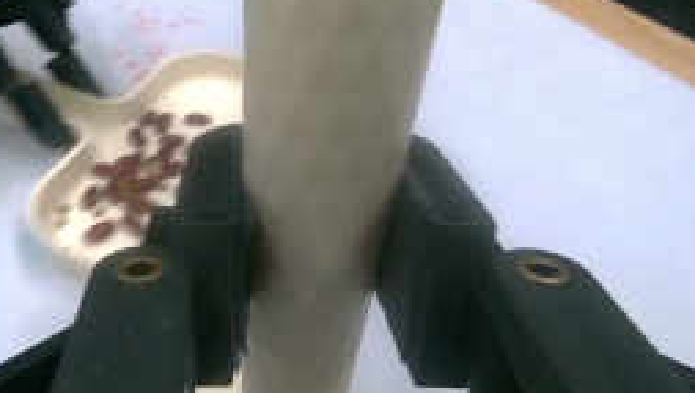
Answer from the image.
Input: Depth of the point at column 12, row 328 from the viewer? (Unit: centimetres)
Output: 23.6
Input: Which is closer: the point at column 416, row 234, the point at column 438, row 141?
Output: point at column 416, row 234
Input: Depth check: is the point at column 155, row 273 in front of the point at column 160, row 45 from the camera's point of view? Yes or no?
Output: yes
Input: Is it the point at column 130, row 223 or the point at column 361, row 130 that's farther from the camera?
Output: point at column 130, row 223
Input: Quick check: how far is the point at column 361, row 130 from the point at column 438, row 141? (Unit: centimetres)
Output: 29.0
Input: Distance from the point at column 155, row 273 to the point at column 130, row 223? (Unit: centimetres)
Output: 22.7
